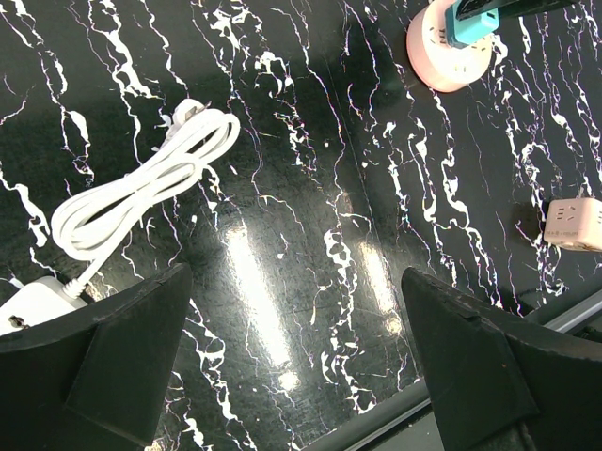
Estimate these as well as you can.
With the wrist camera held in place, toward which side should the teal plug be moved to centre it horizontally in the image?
left

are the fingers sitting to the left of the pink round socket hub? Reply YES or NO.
YES

